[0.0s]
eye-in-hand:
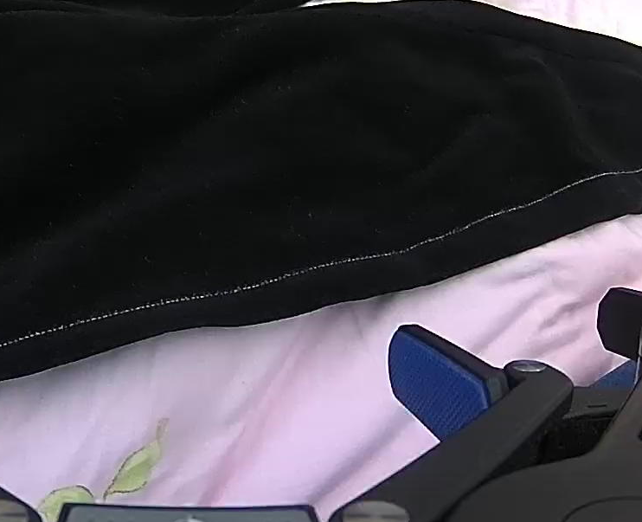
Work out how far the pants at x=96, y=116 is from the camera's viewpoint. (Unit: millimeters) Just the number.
342
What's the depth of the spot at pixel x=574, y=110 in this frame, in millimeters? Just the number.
456
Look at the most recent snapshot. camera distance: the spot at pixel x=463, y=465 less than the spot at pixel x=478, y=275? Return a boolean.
True
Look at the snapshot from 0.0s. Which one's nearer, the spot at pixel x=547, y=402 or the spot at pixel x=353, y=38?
spot at pixel x=547, y=402
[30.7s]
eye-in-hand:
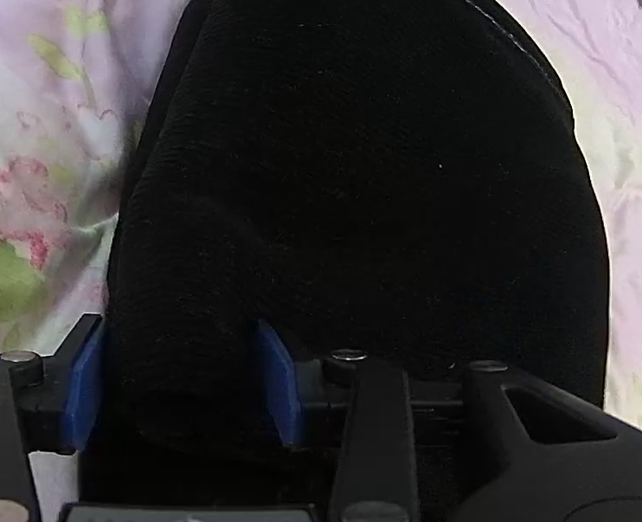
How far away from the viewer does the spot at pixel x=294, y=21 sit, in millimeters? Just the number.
198
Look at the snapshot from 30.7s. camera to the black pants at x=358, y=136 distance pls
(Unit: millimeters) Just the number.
200
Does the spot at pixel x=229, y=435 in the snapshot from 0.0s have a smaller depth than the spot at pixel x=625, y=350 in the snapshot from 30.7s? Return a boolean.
True
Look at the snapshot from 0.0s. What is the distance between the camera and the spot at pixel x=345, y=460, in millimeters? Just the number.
306
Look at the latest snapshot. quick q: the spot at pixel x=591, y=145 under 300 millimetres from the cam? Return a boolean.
False
